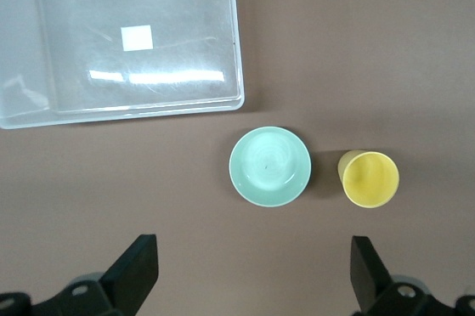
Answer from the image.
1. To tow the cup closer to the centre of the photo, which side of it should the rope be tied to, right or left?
left
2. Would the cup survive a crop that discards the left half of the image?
yes
